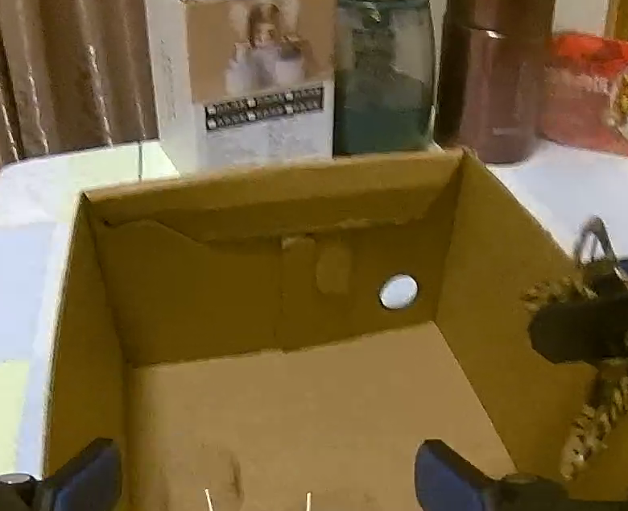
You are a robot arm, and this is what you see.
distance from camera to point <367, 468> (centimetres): 30.9
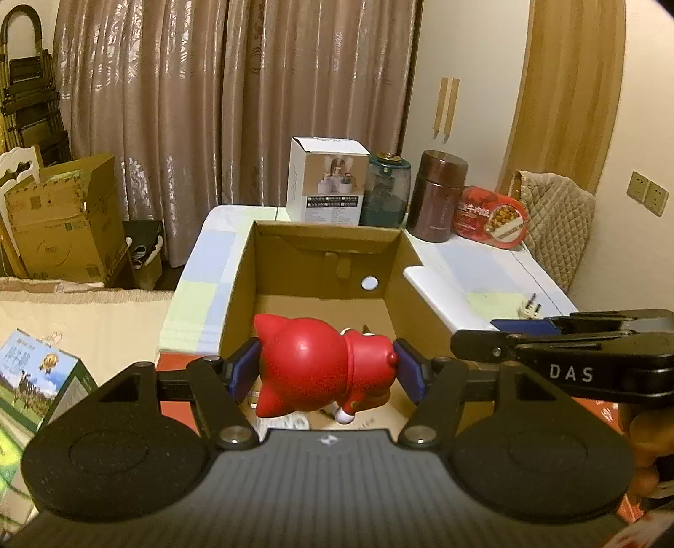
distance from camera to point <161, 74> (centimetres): 113.5
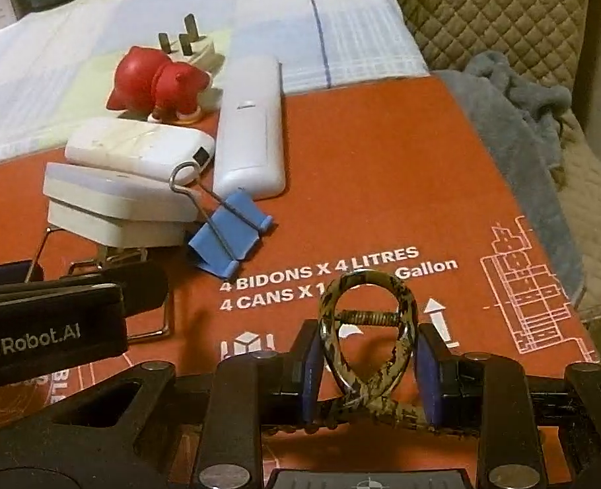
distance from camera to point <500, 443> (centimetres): 6.4
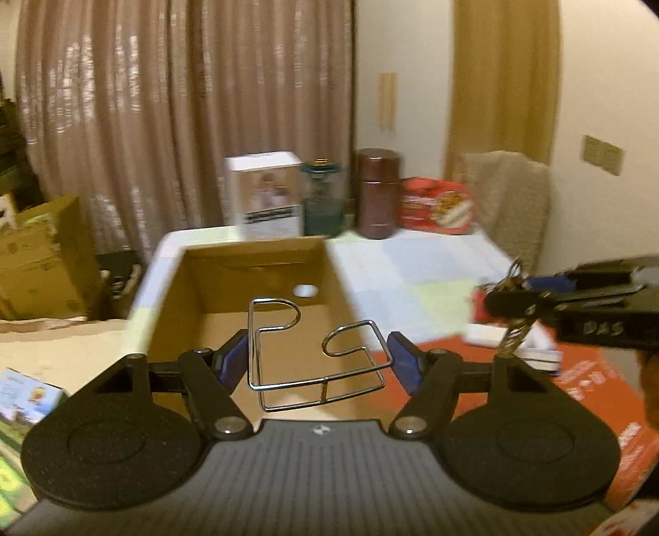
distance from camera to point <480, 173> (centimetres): 76.1
